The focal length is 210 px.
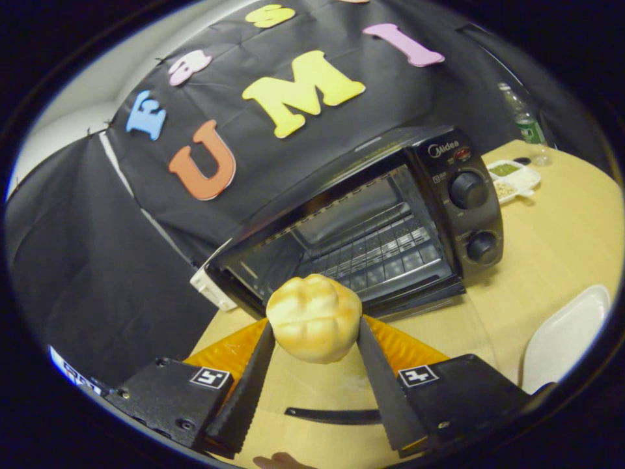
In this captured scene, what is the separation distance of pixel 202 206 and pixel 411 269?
31.86 inches

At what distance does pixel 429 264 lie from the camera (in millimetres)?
242

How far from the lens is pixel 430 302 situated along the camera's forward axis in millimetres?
214

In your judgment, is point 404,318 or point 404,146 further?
point 404,318

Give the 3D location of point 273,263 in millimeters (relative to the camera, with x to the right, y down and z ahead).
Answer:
(-65, 55, 346)

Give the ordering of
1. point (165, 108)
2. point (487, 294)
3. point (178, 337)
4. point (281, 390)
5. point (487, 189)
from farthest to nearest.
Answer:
point (178, 337), point (165, 108), point (281, 390), point (487, 294), point (487, 189)

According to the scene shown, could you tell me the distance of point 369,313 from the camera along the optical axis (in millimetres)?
255

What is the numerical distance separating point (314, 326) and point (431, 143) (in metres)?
0.174

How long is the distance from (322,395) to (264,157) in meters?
0.735

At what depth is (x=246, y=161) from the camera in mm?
676

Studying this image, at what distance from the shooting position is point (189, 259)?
35.44 inches

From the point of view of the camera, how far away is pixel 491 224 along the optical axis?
0.161 meters

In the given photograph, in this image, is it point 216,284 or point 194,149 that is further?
point 194,149

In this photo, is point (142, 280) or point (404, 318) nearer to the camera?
point (404, 318)

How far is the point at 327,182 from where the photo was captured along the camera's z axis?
0.183 metres

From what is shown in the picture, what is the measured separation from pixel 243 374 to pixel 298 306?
64 millimetres

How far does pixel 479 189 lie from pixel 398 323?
0.208 m

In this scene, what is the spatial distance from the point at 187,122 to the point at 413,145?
2.895 ft

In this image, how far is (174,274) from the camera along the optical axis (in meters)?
0.796

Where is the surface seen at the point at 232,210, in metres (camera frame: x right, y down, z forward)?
(-0.313, -0.106, 0.769)

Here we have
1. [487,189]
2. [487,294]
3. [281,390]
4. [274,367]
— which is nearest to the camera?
[487,189]

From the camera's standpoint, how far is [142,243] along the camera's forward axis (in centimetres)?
71.5

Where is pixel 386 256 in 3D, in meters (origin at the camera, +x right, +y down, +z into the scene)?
(0.117, 0.040, 0.315)
